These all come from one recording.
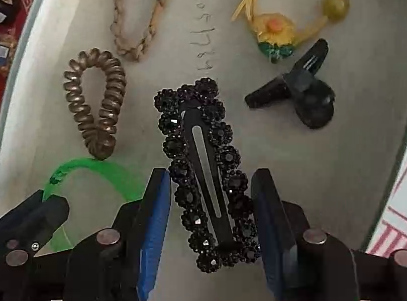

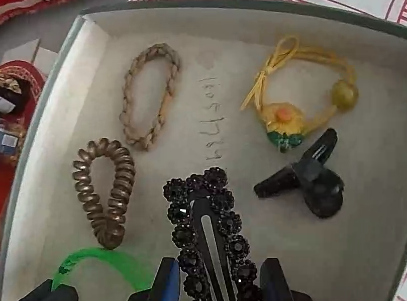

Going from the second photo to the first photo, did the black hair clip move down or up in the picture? Up
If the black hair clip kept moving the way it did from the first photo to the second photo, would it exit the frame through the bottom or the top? The bottom
